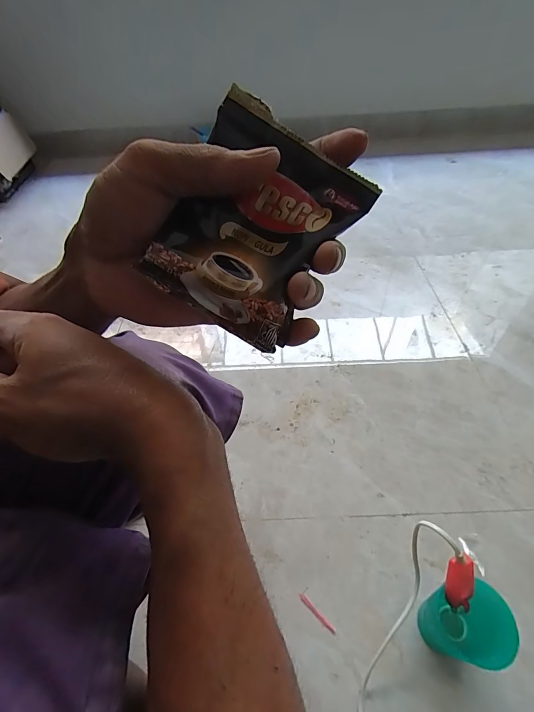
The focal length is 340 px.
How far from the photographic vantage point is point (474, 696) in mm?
395

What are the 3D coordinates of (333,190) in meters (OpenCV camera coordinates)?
(0.032, -0.080, 0.163)

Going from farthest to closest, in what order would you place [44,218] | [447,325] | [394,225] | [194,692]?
[44,218]
[394,225]
[447,325]
[194,692]

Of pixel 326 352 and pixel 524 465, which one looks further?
pixel 326 352

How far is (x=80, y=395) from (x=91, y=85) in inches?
71.33

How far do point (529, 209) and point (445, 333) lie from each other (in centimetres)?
69.5

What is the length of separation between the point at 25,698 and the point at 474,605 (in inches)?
16.96

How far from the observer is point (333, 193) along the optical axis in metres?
0.16

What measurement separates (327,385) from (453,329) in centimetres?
34.2

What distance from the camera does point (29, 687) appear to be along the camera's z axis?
0.13m

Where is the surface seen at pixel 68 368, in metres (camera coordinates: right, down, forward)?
(-0.093, 0.006, 0.158)

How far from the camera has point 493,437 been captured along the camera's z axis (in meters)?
0.60

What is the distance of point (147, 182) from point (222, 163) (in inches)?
1.45

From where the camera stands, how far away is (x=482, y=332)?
0.77 m

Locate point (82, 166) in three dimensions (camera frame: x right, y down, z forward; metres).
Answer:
(-0.882, -0.904, 1.613)

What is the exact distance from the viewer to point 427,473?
569 millimetres

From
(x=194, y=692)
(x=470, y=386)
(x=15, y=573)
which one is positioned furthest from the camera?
(x=470, y=386)

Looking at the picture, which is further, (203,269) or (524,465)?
(524,465)

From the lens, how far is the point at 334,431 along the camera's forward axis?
0.63 metres

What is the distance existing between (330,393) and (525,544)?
1.217ft

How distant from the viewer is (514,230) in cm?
102.6

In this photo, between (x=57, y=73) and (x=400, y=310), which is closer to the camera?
(x=400, y=310)

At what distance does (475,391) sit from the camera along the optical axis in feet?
2.17
